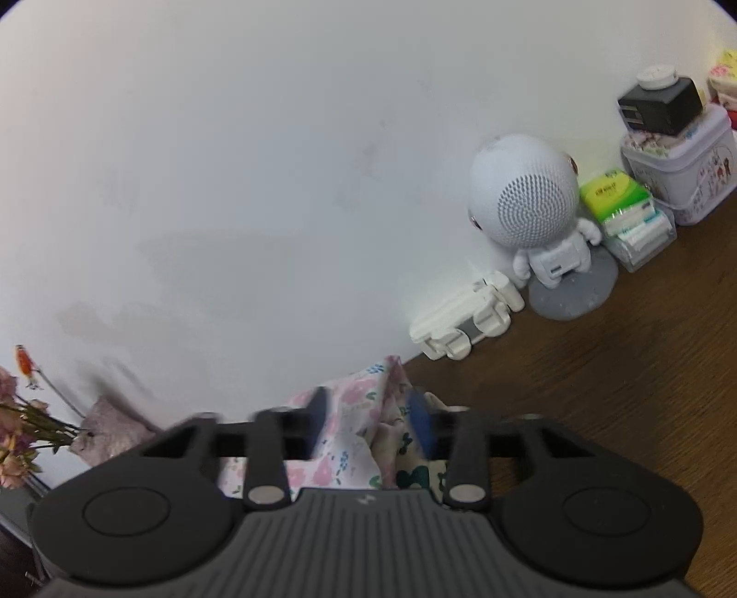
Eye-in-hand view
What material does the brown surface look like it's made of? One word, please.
Wood
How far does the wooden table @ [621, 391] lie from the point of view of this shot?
Its depth is about 160 mm.
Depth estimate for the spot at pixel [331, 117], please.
Roughly 233 mm.
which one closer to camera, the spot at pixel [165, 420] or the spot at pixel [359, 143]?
Looks like the spot at pixel [359, 143].
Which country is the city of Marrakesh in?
Marrakesh is in Morocco.
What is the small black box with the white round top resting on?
It is resting on a pale plastic container with a lid.
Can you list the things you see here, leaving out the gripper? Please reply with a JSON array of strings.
["white figure with a round mesh head", "white plastic object", "floral cloth", "pink flowers", "green and yellow package", "black box", "pale plastic container", "grey round disc"]
